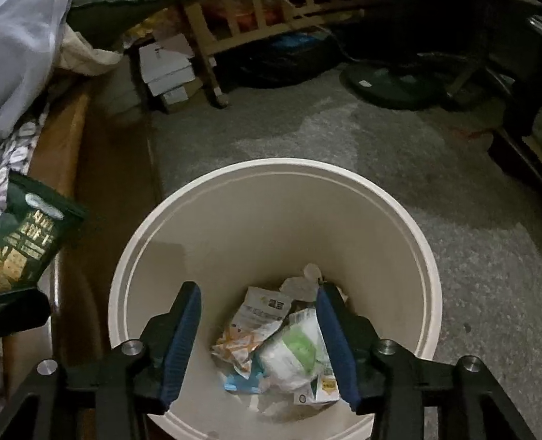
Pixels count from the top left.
> Is pixel (231,297) set back farther from the camera than pixel (230,87)?
no
> Along the viewing direction, how far away is pixel (302,39)?
863 millimetres
> Pixel (323,44) is how far from the camera?
885 millimetres
> depth of pixel (401,141)
769 millimetres
> Which is further off, pixel (232,212) or pixel (92,294)?
pixel (232,212)
> what's the real distance pixel (323,44) to pixel (302,39)
77 millimetres
> How long would a straight line from pixel (230,87) to pixel (231,297) be?
851 millimetres
> what's the real distance pixel (92,294) to pixel (232,212)
167 millimetres
